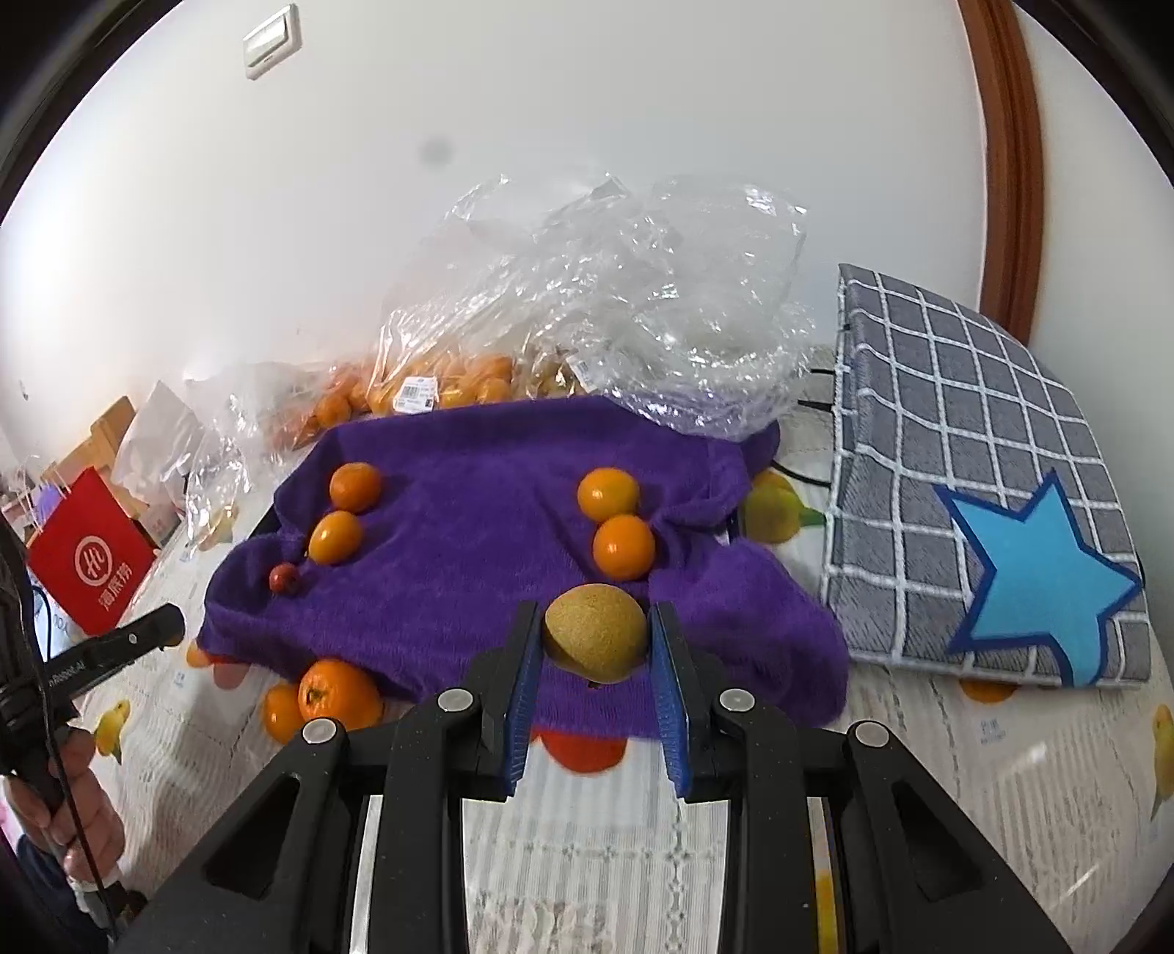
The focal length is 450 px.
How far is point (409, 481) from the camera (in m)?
0.330
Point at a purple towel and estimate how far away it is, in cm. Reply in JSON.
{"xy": [475, 528], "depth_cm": 27.9}
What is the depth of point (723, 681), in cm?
8.5
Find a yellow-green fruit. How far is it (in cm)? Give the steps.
Location: (596, 630)
Opposite edges: (596, 583), (596, 682)
Span in the image = 682 − 583 = 99 px
True span ≈ 2.5 cm
Distance from the camera = focal length × true span ÷ span in the image = 450 × 2.5 ÷ 99 = 11.4 cm
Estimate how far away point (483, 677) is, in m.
0.085
